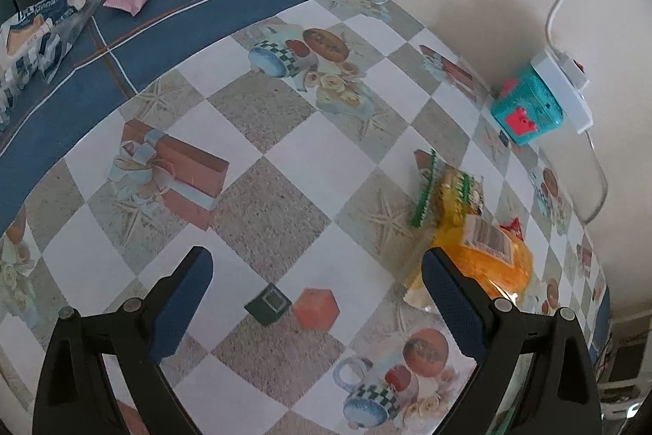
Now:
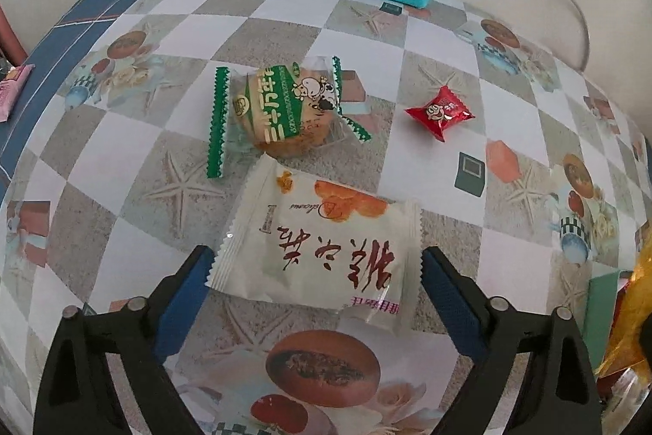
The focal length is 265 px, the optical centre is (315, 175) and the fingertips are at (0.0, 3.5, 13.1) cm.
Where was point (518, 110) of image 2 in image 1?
[540, 242]
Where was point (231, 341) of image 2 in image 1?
[393, 328]
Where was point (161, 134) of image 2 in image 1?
[375, 169]
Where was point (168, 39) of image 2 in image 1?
[371, 73]
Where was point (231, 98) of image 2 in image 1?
[434, 179]
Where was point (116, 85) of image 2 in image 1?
[325, 88]
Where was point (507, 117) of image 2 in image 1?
[533, 244]
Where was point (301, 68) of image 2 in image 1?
[474, 181]
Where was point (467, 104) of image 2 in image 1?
[522, 231]
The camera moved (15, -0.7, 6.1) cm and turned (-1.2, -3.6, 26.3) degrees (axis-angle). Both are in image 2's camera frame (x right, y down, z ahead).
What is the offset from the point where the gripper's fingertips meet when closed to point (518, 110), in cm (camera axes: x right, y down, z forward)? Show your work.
Match in image 1: (540, 242)
Lens distortion: too large to triangulate
Estimated depth ≈ 16.5 cm
Right of the camera ≈ 16.7 cm
Down from the camera ≈ -5.3 cm
From the fingertips = (right, down, depth) − fingertips = (16.7, -5.3, 16.5) − (0.0, 3.5, 13.1) = (16.7, -8.8, 3.4) cm
Is that point where the fingertips would close? no
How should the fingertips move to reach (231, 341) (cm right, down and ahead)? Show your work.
Match in image 1: (393, 328)
Lens distortion: too large to triangulate
Estimated depth ≈ 10.1 cm
Right of the camera ≈ -3.9 cm
Down from the camera ≈ 7.7 cm
From the fingertips = (right, down, depth) − fingertips = (-3.9, 7.7, 10.1) − (0.0, 3.5, 13.1) = (-3.9, 4.2, -3.0) cm
Is that point where the fingertips would close? no
